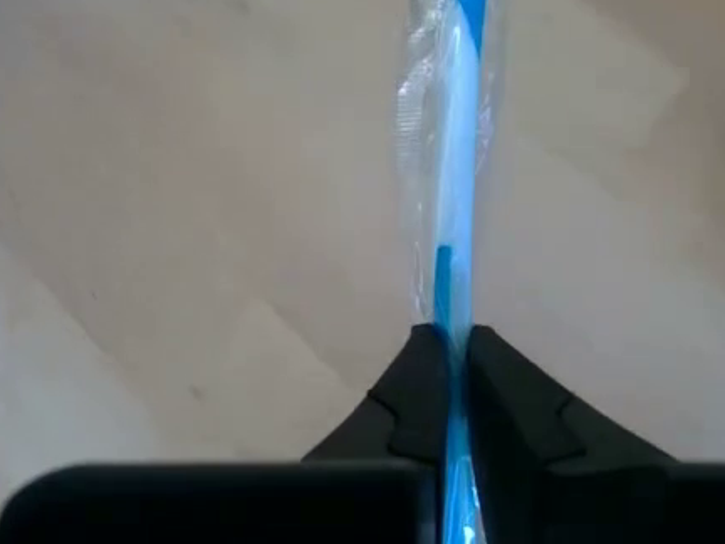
- How much depth separates the spot at x=492, y=363 from the spot at x=586, y=153? Use a full sentence.
- The offset in depth of the spot at x=586, y=153 relative to the spot at x=492, y=363 is 7.2 centimetres.
- Let me check the distance from the spot at x=430, y=412 to the spot at x=704, y=91. Use a full sentence.
- A straight line from the spot at x=430, y=412 to the spot at x=704, y=91 would be 14.6 centimetres long.
- The spot at x=487, y=160 and the spot at x=79, y=78: which one is nearer to the camera? Use a full sentence.
- Comparing how far the spot at x=487, y=160 and the spot at x=79, y=78 are from the camera, the nearer is the spot at x=487, y=160.
